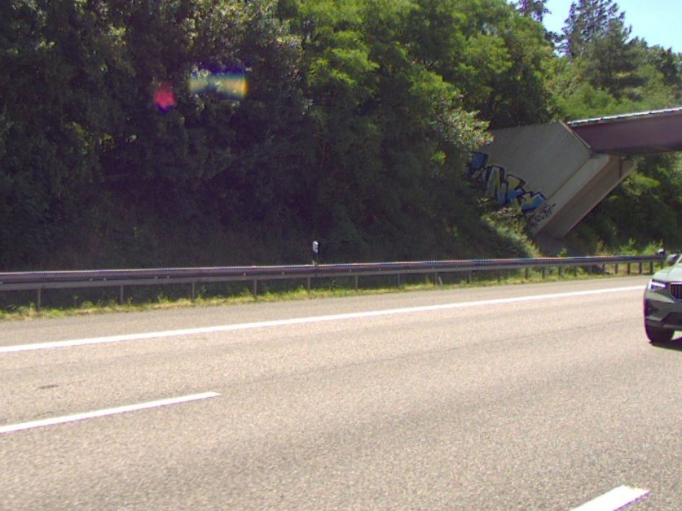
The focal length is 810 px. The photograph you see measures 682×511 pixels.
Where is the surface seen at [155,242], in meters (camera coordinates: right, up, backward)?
(-5.07, 0.32, -21.76)

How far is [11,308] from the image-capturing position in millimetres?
15739

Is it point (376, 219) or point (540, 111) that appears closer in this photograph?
point (376, 219)

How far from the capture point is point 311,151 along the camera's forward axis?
2760 cm

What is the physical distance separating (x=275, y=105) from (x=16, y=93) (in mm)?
8739

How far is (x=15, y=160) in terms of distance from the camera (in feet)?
58.6

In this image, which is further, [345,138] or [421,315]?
[345,138]

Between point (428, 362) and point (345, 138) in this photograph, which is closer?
point (428, 362)

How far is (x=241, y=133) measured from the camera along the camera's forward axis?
25.1 metres

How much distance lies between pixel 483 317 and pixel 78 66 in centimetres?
1190

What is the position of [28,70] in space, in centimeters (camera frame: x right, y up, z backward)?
(-746, 432, -1840)

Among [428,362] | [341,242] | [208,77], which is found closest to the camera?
[428,362]

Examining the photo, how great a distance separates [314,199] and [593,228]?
832 inches

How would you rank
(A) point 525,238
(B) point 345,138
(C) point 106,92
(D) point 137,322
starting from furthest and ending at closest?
(A) point 525,238
(B) point 345,138
(C) point 106,92
(D) point 137,322

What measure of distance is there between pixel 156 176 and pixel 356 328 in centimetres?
1270

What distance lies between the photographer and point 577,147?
40.1 metres

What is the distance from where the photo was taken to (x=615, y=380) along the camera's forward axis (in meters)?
9.00

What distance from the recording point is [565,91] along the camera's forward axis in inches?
1957

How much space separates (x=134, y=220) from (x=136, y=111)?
3024 millimetres

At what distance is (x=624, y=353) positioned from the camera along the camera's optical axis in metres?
11.3

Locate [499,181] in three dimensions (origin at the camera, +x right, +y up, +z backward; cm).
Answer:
(750, 354, -4234)

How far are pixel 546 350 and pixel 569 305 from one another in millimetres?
7029

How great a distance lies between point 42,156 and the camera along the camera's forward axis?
724 inches
